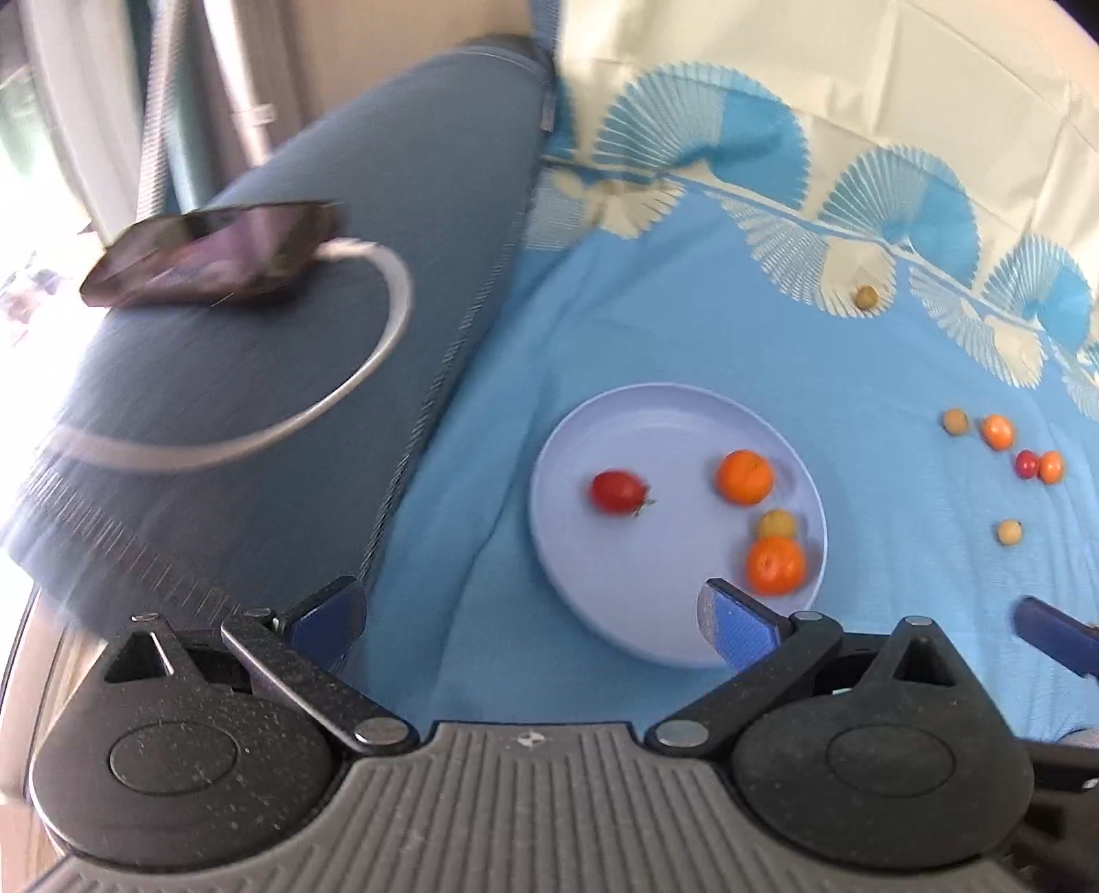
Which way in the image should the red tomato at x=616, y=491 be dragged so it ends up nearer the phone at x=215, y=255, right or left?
left
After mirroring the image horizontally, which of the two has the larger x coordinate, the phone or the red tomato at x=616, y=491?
the phone
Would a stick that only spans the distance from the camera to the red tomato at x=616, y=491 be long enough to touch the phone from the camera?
yes
